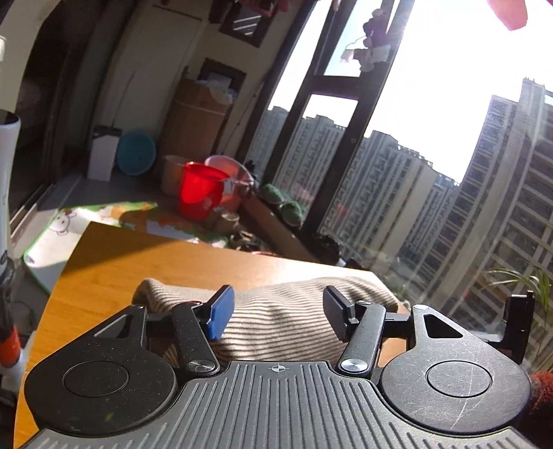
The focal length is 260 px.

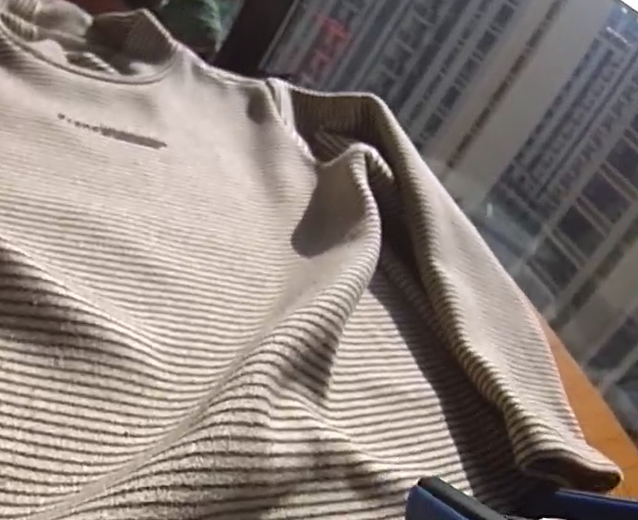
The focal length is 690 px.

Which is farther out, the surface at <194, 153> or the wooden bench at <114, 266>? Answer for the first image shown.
surface at <194, 153>
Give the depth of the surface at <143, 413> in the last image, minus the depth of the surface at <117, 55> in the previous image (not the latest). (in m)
-1.34
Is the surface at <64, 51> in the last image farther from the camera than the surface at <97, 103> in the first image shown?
nope
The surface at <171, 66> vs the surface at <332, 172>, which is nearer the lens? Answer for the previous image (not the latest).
surface at <332, 172>
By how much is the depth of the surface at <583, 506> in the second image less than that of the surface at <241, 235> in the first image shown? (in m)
1.32
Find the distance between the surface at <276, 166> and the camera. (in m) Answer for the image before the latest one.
2.02
